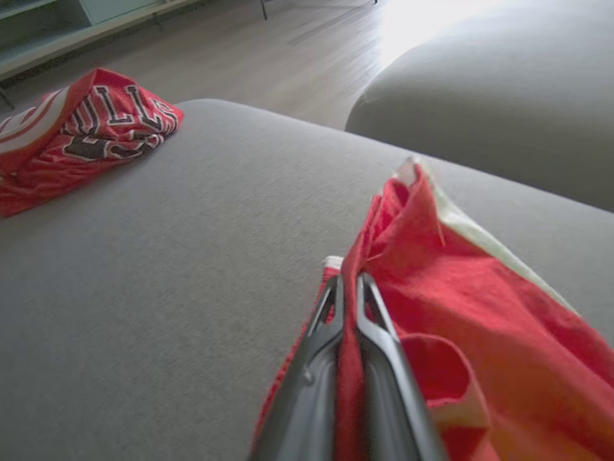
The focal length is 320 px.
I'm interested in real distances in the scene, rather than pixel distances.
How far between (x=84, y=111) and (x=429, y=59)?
487 mm

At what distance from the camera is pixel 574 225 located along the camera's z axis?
0.751ft

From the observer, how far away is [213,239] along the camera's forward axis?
10.62 inches

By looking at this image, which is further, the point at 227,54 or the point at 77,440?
the point at 227,54

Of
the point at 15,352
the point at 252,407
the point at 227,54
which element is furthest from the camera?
the point at 227,54

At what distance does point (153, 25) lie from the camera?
2189 mm

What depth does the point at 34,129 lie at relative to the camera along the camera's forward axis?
13.47 inches

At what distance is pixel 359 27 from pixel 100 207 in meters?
1.82

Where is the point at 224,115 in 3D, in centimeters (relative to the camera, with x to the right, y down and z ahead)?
(-10.4, -14.7, 42.1)

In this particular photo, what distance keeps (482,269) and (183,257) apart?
21.4cm

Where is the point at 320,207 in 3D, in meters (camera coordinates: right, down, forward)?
(0.013, -0.020, 0.277)

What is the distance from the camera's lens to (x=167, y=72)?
1.61m

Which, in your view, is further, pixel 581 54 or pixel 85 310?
pixel 581 54

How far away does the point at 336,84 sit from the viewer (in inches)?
51.32

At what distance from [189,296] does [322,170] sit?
16.5cm

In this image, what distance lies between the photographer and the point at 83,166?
34.8 cm

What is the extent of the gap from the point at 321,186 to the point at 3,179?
1.083ft

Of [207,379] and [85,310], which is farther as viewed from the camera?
[85,310]

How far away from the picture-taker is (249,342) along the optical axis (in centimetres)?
20.4

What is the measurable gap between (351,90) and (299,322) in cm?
122.6

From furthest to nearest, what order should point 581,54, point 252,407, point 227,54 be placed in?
point 227,54
point 581,54
point 252,407

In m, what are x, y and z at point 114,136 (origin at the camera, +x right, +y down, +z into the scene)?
(-0.197, -0.097, 0.350)

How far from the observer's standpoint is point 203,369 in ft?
0.65
